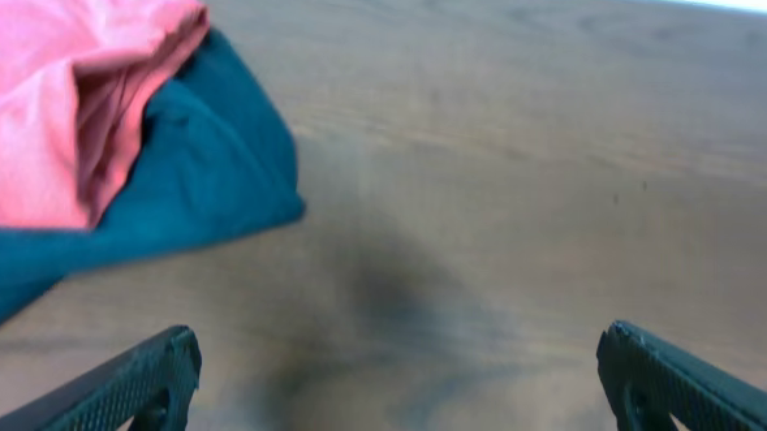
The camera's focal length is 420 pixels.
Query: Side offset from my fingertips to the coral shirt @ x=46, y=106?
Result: 17.9 cm left.
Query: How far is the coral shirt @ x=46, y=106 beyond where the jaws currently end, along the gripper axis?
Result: 13.9 cm.
